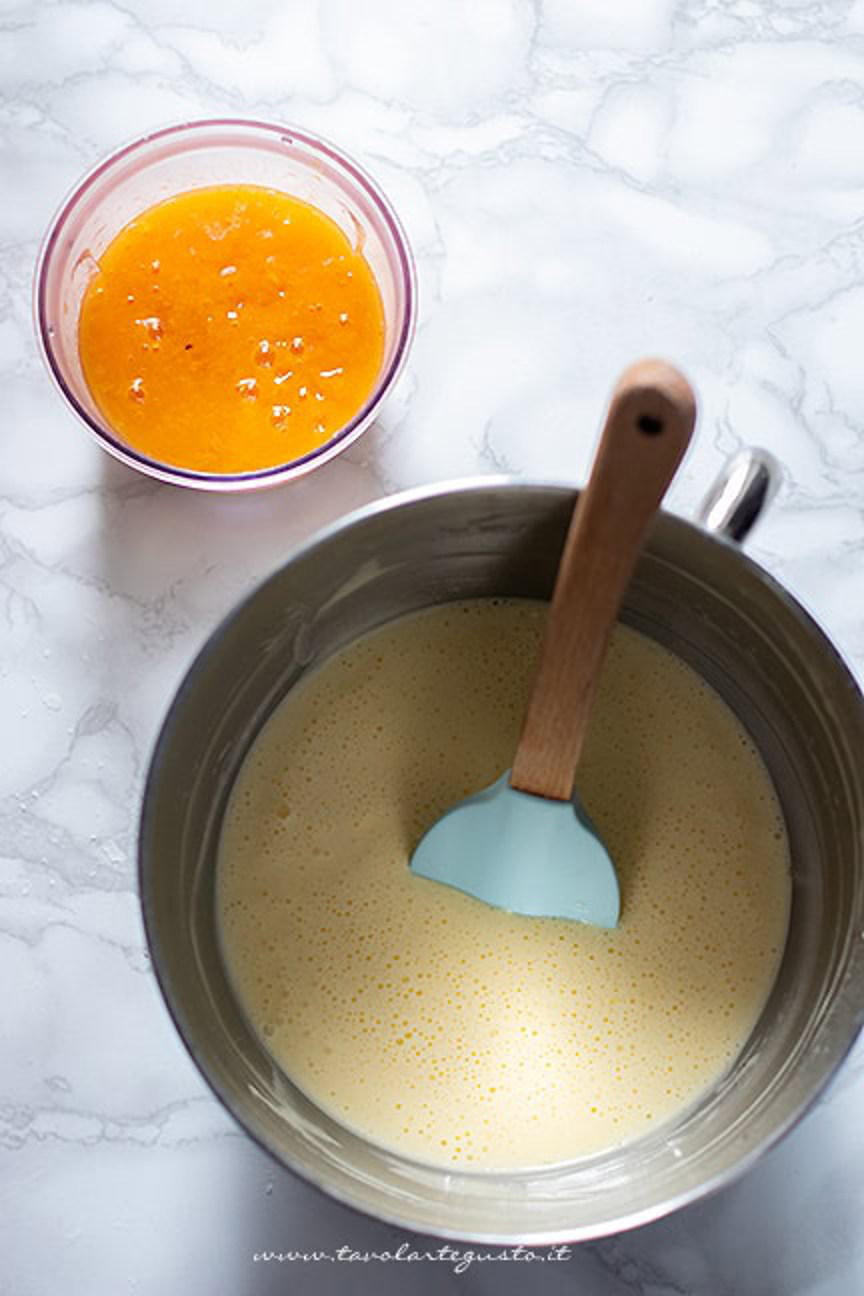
Q: Taking depth into account, what's the distance between the pureed fruit near x=231, y=329 and the spatula near x=587, y=601?
A. 19 cm
B. 37 cm
C. 9 cm
A: A
Q: Quick check: how far is the pink bowl rim near x=383, y=379 from the wooden spatula handle near x=603, y=569?
A. 10 cm
B. 15 cm
A: B
Q: For a 20 cm opening, is the pink bowl rim near x=383, y=379 narrow enough?
A. Yes
B. No
A: A
Q: Tell me if the small bowl near x=191, y=173 is wider than 20 cm.
A. No
B. Yes
A: A
Q: open gripper how much for the wooden spatula handle near x=603, y=569?
A: 2 cm.
Q: The pureed fruit near x=231, y=329 — how wide is it in reality?
A. 5 cm
B. 10 cm
A: B
